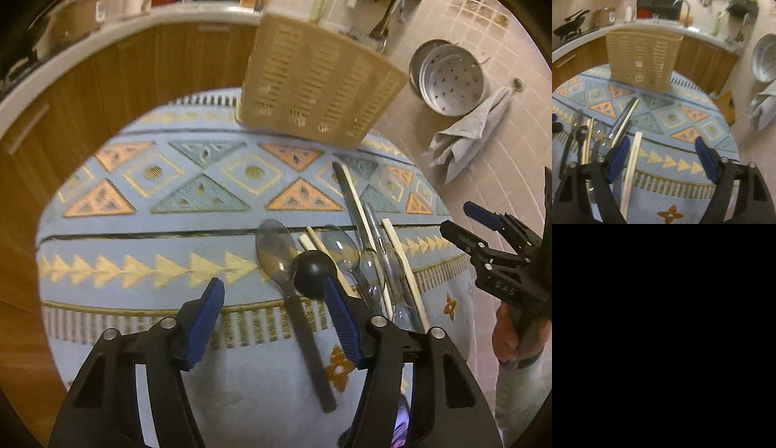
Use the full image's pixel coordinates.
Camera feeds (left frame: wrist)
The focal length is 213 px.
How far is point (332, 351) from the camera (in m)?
0.147
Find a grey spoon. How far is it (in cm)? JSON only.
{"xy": [276, 251], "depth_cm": 17.3}
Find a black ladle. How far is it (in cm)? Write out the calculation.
Pixel: (315, 269)
Edge pixels: (300, 293), (325, 253)
Span in pixels = sqrt((325 - 300)**2 + (293 - 253)**2) = 47 px
True span ~ 3.8 cm
Distance = focal length * true span / span in pixels = 213 * 3.8 / 47 = 17.2 cm
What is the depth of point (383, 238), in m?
0.219
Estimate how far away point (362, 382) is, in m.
0.138
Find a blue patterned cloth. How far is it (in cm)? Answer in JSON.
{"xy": [145, 241], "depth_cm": 14.5}
